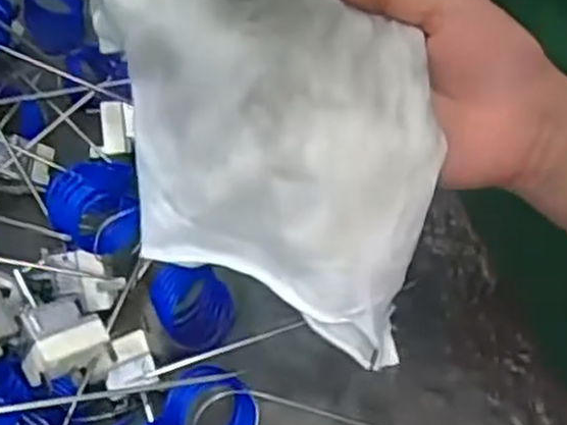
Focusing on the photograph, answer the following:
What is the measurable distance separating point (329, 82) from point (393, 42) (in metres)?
0.041

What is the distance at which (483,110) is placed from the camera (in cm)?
31.8

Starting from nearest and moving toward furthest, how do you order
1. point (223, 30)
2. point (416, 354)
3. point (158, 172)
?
point (223, 30)
point (158, 172)
point (416, 354)

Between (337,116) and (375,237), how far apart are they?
0.056 m

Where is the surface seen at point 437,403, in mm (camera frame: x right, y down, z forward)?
(83, 102, 426)

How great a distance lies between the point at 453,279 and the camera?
46.5 cm

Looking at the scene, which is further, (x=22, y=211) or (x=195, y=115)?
(x=22, y=211)

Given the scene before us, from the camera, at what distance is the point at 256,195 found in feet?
1.030

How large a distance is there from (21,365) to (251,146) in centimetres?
17.9

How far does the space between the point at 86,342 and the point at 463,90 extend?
21.8 centimetres

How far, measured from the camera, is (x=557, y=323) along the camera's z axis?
2.731 feet

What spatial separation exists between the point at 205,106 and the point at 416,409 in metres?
0.215

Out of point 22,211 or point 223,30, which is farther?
point 22,211

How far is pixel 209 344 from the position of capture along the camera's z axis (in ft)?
1.468

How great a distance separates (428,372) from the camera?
1.421ft

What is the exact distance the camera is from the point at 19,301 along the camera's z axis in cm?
40.6

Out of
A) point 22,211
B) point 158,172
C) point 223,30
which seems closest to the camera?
point 223,30

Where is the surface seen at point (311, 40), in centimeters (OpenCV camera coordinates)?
(1.1, -6.6, 30.2)

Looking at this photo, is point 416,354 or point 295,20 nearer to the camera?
point 295,20

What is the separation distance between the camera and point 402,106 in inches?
12.07

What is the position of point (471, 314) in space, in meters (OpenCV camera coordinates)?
(0.108, 0.058, 0.451)

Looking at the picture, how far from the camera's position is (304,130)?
0.977 ft

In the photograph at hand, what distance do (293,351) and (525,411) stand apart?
0.129 meters
